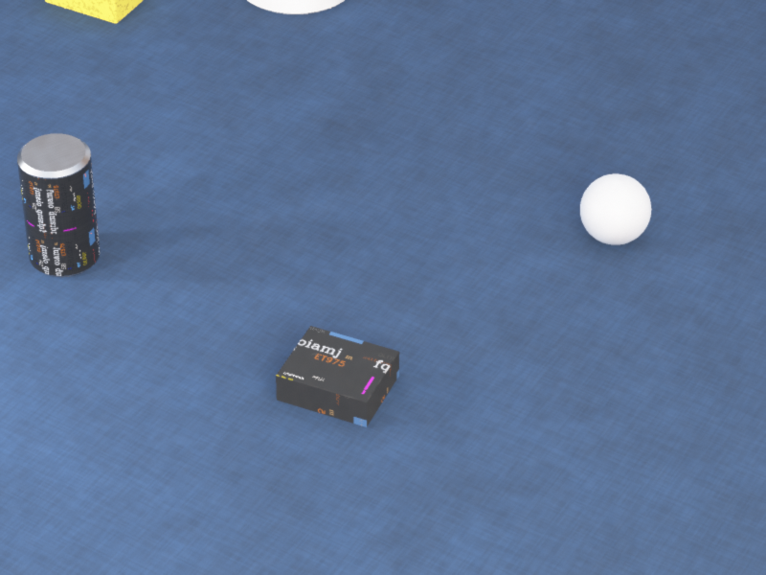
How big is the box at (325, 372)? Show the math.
True span ≈ 9.3 cm
Edge pixels: (286, 360), (389, 391)
Span in the image = √((389 − 286)² + (391 − 360)²) = 108 px
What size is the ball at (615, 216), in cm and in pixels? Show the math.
True span ≈ 6.5 cm
Edge pixels: (615, 174), (615, 244)
Span in the image = 244 − 174 = 70 px
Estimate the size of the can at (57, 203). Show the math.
True span ≈ 13.2 cm
Edge pixels: (51, 134), (65, 276)
Span in the image = √((65 − 51)² + (276 − 134)²) = 143 px
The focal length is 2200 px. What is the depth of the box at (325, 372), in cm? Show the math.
Depth = focal length × true span / span in the image = 2200 × 9.3 / 108 = 189.4 cm
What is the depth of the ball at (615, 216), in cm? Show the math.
Depth = focal length × true span / span in the image = 2200 × 6.5 / 70 = 204.3 cm
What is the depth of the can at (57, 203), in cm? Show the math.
Depth = focal length × true span / span in the image = 2200 × 13.2 / 143 = 203.1 cm
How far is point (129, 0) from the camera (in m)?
2.378
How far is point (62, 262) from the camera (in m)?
2.026
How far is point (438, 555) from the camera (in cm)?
177.7
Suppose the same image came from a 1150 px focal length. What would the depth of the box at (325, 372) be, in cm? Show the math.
Depth = focal length × true span / span in the image = 1150 × 9.3 / 108 = 99.0 cm
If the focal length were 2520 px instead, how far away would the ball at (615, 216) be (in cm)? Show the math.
Depth = focal length × true span / span in the image = 2520 × 6.5 / 70 = 234.0 cm
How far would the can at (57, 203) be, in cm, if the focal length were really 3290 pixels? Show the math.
Depth = focal length × true span / span in the image = 3290 × 13.2 / 143 = 303.7 cm
